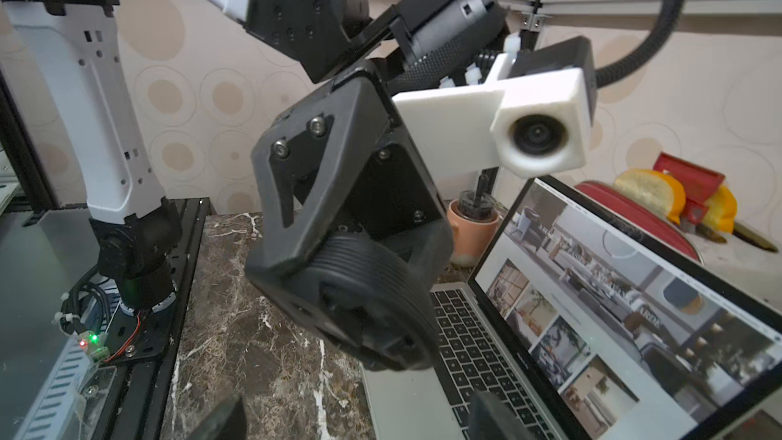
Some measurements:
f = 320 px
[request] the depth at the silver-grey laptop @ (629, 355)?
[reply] approx. 314 millimetres
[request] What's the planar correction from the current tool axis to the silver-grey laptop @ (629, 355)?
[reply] 264 millimetres to the right / 156 millimetres down
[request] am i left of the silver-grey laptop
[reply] yes
